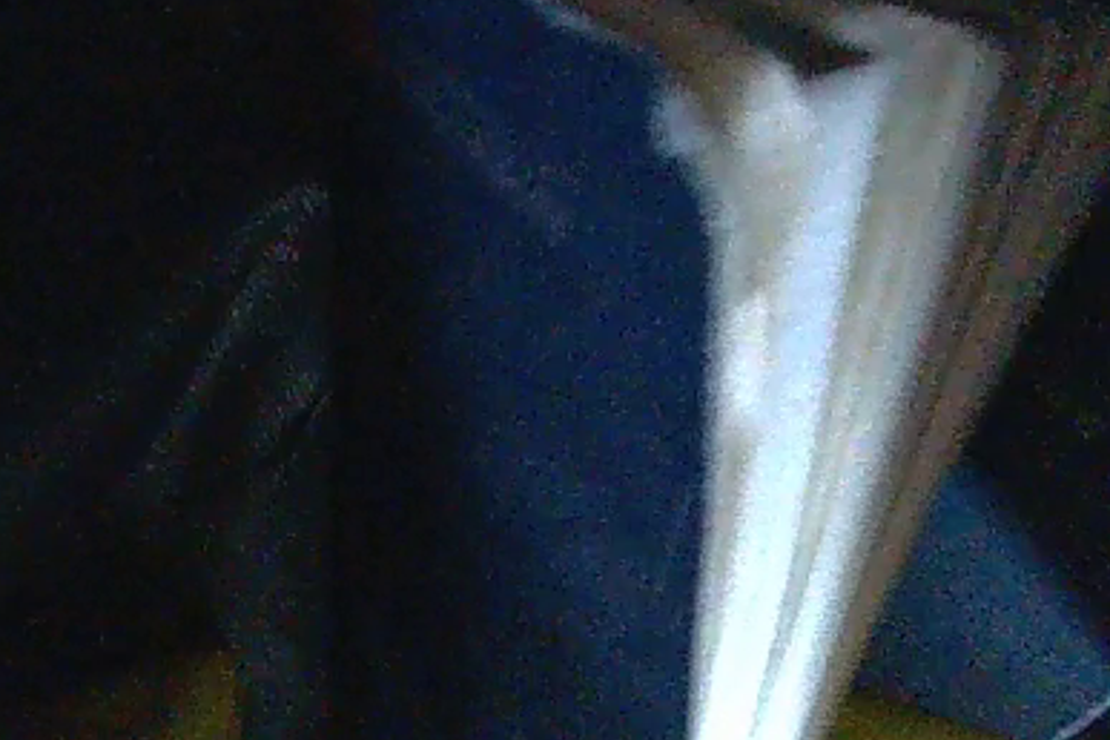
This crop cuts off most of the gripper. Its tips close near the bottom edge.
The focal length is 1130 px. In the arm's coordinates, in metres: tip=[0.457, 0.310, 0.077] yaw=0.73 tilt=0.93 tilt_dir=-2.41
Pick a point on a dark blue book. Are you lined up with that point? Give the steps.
Dark blue book: pixel (514, 477)
Where the gripper would land if lowered straight down: (558, 657)
Offset right in the image ~ -0.007 m
Offset up in the image ~ 0.015 m
Image right, in the arm's axes = (cos(yaw), sin(yaw)) = (cos(0.73), sin(0.73)) = (0.745, 0.667)
Image up, in the arm's axes = (-sin(yaw), cos(yaw)) = (-0.667, 0.745)
Move = offset right * image right + offset up * image up = -0.007 * (0.745, 0.667) + 0.015 * (-0.667, 0.745) = (-0.015, 0.007) m
Target = tip + move = (0.457, 0.310) + (-0.015, 0.007) = (0.442, 0.317) m
Length of the move = sqrt((-0.015)**2 + 0.007**2) = 0.017 m
Lined up (within 0.02 m)? 0.017 < 0.02, so yes
